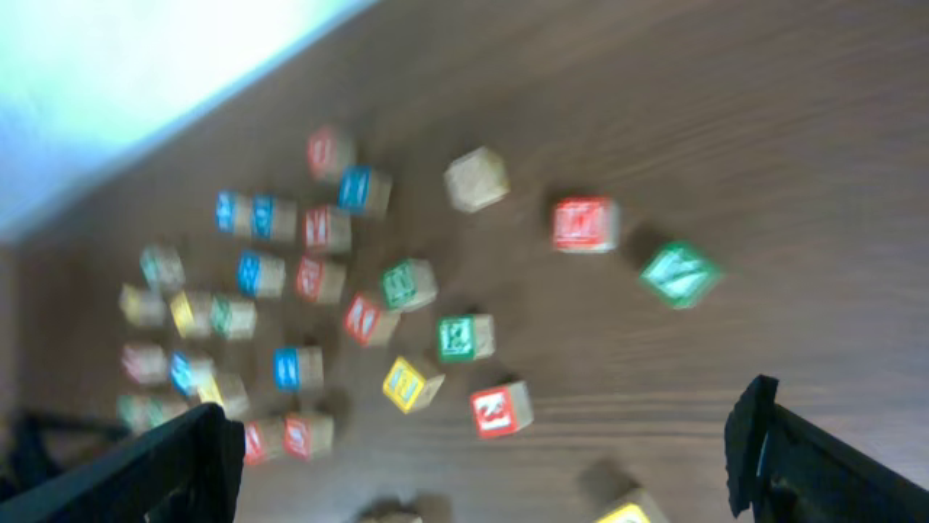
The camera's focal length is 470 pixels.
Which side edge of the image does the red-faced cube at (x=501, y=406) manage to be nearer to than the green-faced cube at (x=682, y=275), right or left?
left
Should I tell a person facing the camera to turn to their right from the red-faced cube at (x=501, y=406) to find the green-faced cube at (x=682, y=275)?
no
